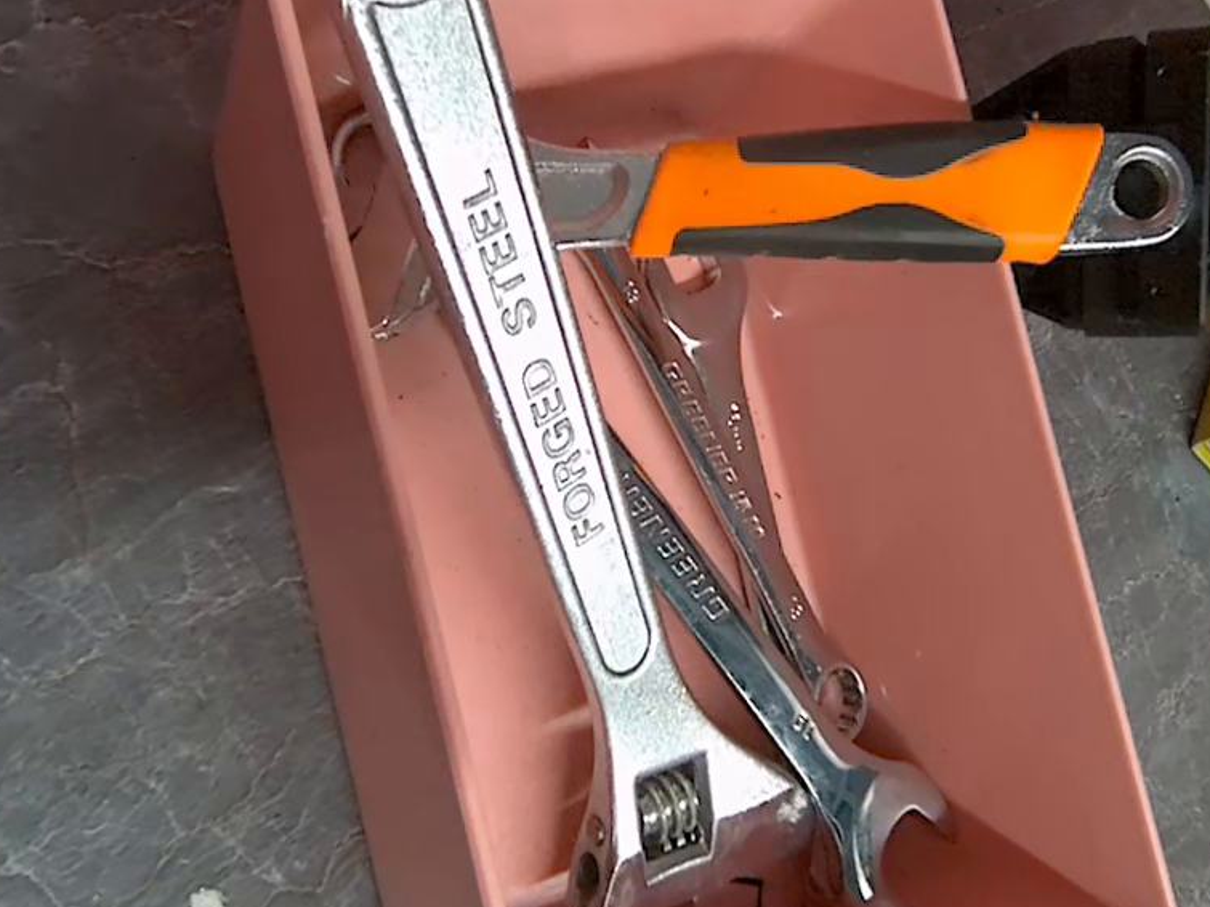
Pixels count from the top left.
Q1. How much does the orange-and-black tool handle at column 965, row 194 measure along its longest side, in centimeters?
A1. 9.3 cm.

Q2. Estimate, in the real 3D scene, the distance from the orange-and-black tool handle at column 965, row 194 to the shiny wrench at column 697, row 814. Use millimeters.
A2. Estimated: 143 mm.

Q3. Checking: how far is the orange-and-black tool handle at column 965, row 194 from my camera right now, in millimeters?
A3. Maybe 231 mm.

